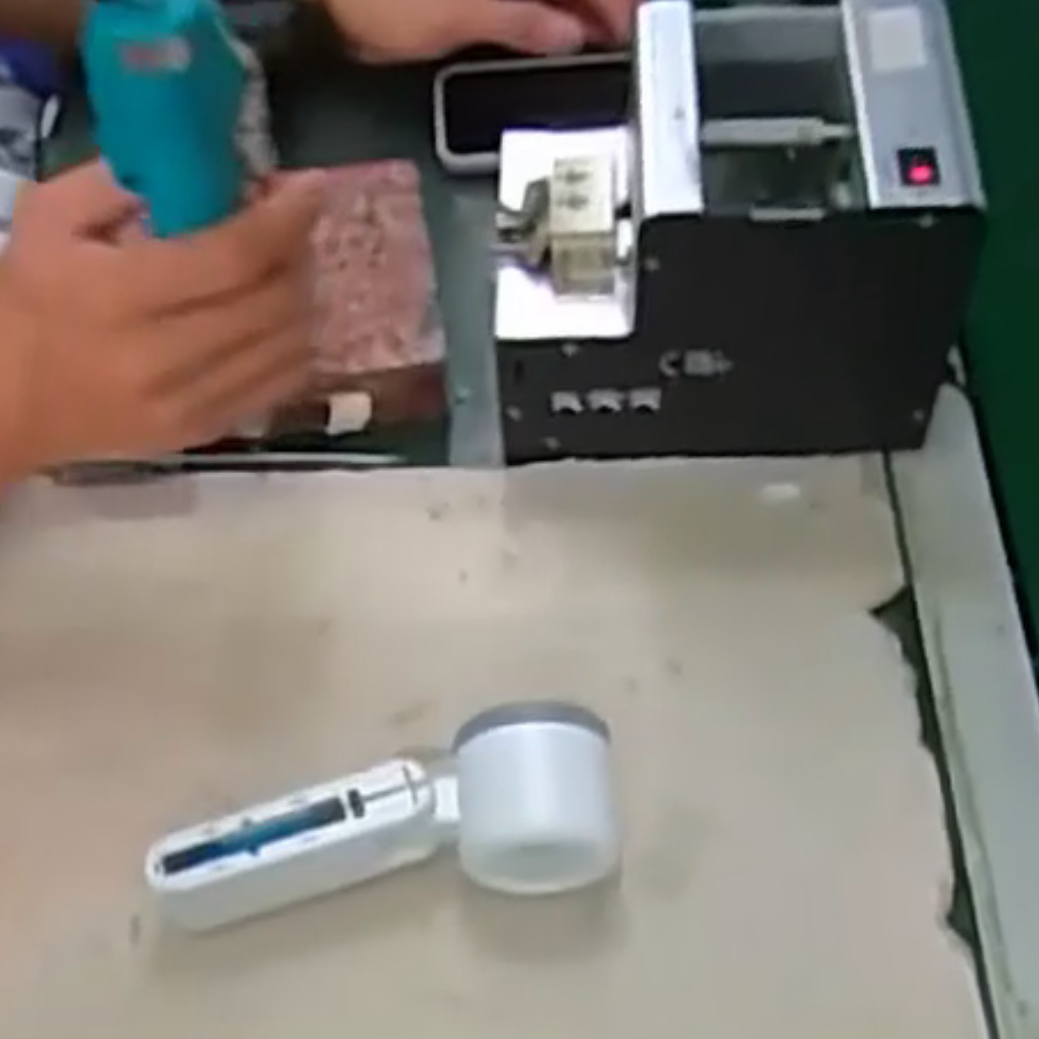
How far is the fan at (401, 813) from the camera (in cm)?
54.4
